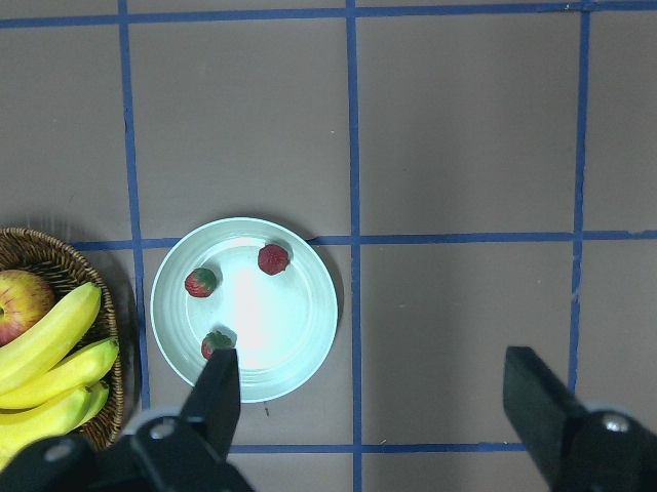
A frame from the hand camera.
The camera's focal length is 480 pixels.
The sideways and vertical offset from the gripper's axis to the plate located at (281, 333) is 0.080 meters left and 0.133 meters down.
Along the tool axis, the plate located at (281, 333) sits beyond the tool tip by 0.345 meters.
